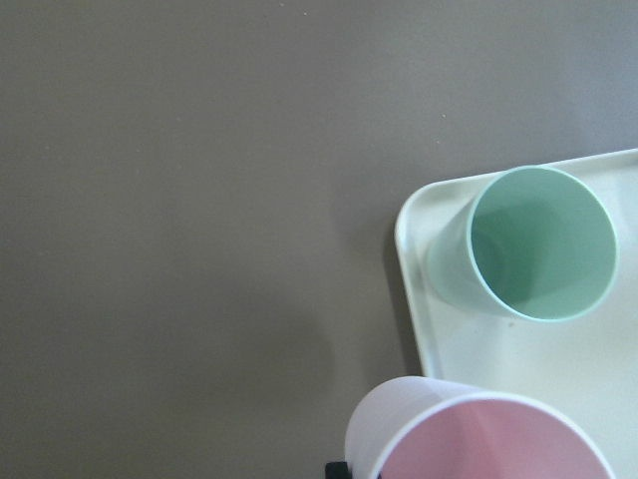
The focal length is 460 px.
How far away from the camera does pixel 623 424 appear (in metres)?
0.295

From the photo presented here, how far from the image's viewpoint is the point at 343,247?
0.968 feet

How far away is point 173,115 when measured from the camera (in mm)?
297

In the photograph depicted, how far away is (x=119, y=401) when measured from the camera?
26.2cm

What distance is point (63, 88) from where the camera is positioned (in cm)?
29.2

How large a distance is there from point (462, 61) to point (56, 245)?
11.62 inches

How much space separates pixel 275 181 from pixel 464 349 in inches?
6.30

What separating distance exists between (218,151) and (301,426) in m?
0.176

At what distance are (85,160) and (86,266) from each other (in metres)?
0.066

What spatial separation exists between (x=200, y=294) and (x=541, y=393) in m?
0.222

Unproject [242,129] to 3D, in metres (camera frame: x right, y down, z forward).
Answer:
(-0.050, -0.073, 0.301)

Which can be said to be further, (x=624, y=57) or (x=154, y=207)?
(x=624, y=57)

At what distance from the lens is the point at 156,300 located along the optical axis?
275mm

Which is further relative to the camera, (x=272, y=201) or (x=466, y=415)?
(x=272, y=201)

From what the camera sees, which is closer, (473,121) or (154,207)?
(154,207)

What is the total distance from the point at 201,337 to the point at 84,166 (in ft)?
0.419

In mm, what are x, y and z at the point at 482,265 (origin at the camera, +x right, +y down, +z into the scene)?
(107, 16, 304)

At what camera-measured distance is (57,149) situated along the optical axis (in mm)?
284

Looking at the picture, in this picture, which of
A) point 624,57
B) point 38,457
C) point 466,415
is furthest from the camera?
point 624,57

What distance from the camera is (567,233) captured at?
0.255m

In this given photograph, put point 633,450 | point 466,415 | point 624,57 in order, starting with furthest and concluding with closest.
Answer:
1. point 624,57
2. point 633,450
3. point 466,415

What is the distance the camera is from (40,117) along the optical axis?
28.6 centimetres

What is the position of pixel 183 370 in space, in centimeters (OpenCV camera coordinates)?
(-7.9, 7.5, 26.9)
